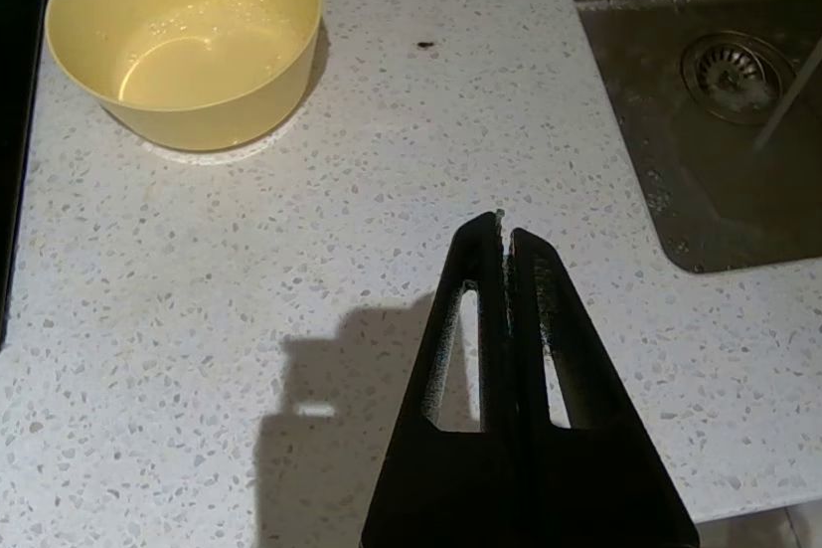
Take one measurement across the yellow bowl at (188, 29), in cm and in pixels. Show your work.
Actual size ≈ 12.5 cm
Endpoints: (50, 2), (314, 55)
Apparent size = √((314 - 50)² + (55 - 2)²) = 269 px
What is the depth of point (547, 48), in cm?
35.5
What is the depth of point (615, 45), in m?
0.645
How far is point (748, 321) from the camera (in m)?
0.296
